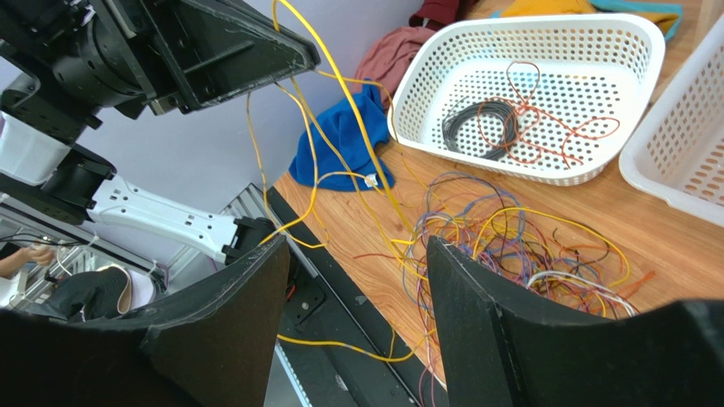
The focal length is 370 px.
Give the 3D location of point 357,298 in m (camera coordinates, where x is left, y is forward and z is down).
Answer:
(-0.001, 0.573, 0.152)

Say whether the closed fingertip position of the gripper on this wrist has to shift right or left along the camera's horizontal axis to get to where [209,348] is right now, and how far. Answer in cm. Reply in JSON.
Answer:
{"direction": "left", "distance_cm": 2.9}

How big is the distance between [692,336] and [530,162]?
56.1cm

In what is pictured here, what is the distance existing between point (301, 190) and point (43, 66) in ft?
1.735

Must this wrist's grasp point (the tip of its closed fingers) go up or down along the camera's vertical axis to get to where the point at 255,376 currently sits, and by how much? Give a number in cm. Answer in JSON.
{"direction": "down", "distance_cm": 3.2}

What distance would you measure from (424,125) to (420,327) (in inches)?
14.28

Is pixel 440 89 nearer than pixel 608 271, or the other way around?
pixel 608 271

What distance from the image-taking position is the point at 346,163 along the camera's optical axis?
72.7cm

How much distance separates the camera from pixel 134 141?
2.291ft

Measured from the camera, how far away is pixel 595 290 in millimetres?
414

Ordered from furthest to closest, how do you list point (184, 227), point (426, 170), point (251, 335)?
point (426, 170) → point (184, 227) → point (251, 335)

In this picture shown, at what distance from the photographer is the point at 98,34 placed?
0.233 meters

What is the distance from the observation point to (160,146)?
728 mm

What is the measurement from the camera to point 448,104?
67.1 cm

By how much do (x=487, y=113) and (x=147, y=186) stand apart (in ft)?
2.229

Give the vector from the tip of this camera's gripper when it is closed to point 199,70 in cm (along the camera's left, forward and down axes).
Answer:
(9.7, 7.5, -9.9)

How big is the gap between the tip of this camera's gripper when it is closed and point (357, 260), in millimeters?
466

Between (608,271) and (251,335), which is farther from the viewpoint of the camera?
(608,271)

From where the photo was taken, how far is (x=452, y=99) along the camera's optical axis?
669 millimetres

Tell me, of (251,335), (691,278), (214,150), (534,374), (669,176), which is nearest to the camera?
(534,374)

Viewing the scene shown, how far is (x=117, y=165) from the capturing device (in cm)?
70.3

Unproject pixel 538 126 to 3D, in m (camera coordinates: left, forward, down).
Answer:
(-0.277, 0.555, -0.116)

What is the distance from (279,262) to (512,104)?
0.572m

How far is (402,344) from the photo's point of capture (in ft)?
1.637

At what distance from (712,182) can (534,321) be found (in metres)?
0.514

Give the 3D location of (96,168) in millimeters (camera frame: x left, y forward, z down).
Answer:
(362, 501, -47)

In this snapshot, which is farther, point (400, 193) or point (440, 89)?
point (440, 89)
